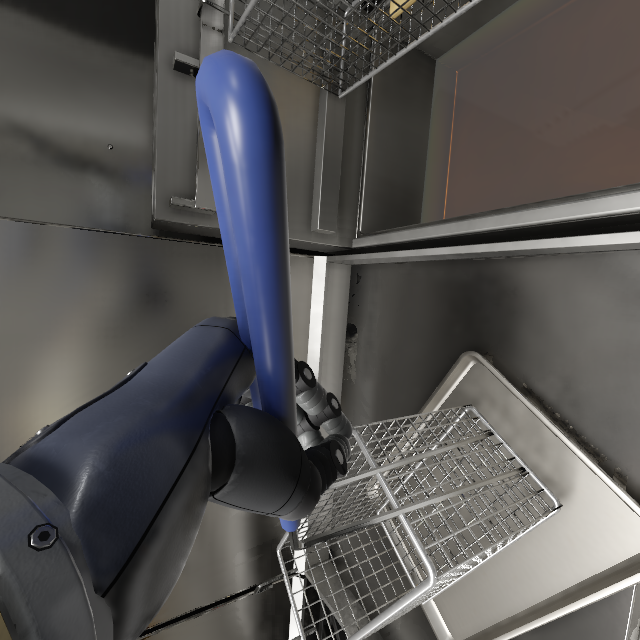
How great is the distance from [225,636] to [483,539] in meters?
0.637

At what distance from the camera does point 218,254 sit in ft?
2.004

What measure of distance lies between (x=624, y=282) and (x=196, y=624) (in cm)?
94.1

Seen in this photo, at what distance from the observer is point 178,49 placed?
1.545ft

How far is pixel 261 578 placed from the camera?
2.424 feet

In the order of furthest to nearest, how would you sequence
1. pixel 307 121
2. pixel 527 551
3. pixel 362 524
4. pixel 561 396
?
1. pixel 307 121
2. pixel 527 551
3. pixel 561 396
4. pixel 362 524

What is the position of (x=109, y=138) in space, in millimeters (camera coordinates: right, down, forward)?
(-420, -362, 648)

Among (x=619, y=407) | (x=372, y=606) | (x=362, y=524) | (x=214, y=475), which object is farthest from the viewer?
(x=372, y=606)

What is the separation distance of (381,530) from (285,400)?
672 mm

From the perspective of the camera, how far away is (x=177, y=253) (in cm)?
57.7

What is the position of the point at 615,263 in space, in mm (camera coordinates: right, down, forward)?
(302, -58, 333)

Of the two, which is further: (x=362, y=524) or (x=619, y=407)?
(x=619, y=407)

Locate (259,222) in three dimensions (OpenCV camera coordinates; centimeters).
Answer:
(-1.2, -2.0, 6.6)

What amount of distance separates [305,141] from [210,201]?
22.0 cm

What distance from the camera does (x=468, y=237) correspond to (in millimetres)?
453

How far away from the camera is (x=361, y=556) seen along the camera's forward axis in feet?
2.277

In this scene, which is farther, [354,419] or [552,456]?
[354,419]

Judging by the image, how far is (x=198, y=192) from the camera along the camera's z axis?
18.76 inches

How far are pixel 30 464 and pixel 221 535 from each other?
2.492ft

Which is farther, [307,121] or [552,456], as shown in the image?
[307,121]

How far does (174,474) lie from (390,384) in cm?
58.2

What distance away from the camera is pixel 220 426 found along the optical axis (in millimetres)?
93

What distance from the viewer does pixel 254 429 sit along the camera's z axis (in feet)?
0.317
